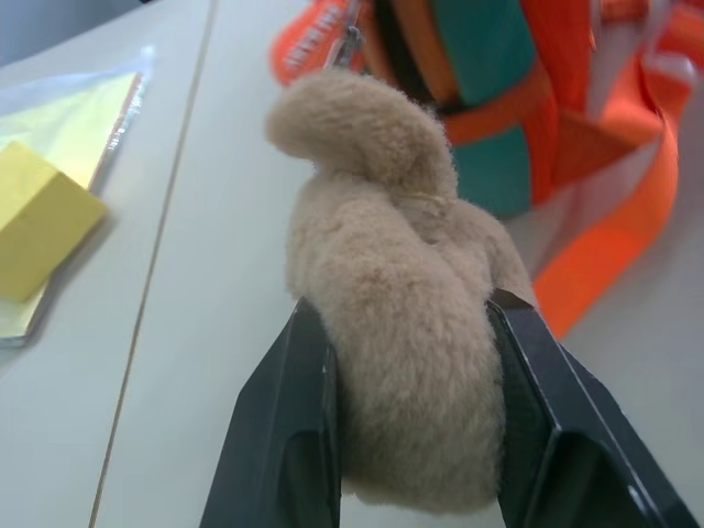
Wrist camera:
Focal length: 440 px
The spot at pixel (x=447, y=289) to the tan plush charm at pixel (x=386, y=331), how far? Approximately 0.012m.
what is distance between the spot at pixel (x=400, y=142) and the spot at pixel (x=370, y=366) Approximately 0.042m.
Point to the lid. I can't spot any lid.
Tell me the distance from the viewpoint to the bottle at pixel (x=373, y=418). I can't answer that: there isn't a bottle in the photo.
